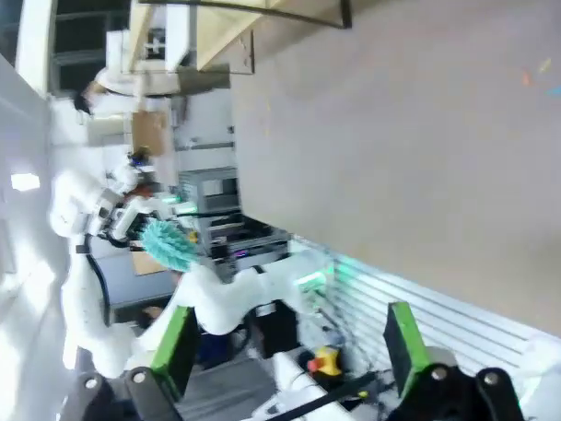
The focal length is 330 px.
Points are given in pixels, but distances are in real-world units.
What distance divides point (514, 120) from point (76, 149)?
243.68 inches

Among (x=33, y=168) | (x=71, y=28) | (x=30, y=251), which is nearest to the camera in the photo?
(x=30, y=251)

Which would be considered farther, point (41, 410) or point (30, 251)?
point (30, 251)

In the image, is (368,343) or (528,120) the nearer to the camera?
(528,120)

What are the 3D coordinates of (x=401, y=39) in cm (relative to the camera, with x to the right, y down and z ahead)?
(17.8, -25.6, 42.5)

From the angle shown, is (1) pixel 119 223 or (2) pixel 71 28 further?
(2) pixel 71 28

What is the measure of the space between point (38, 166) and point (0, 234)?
209.5 centimetres

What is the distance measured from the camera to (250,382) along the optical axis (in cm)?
482.1

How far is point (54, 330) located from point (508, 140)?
15.695 ft

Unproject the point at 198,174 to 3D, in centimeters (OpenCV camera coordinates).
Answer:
(-59.7, -26.3, 235.6)

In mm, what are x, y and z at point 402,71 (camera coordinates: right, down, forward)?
(178, -207, 438)

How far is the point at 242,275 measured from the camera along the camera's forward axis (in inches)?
35.73

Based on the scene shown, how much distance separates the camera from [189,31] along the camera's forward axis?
1.703m

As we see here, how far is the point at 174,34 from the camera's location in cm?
180.0

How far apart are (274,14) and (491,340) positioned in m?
0.662

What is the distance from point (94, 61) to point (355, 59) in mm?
6348

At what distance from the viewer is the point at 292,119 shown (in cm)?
72.9

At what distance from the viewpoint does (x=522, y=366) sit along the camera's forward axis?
0.414 metres

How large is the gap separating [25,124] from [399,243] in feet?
17.150

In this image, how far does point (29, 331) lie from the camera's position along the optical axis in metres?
2.682

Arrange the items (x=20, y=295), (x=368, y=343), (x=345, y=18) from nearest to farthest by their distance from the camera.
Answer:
(x=345, y=18) → (x=368, y=343) → (x=20, y=295)

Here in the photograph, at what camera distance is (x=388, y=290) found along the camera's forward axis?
0.733m

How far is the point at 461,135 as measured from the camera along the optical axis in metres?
0.373
